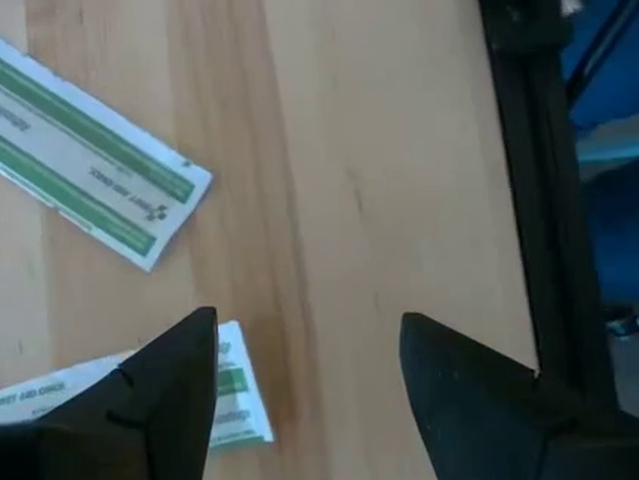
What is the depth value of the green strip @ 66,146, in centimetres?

14.1 cm.

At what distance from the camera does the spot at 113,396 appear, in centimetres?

6.4 cm.

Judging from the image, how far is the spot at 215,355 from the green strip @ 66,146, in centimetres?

8.8 cm.

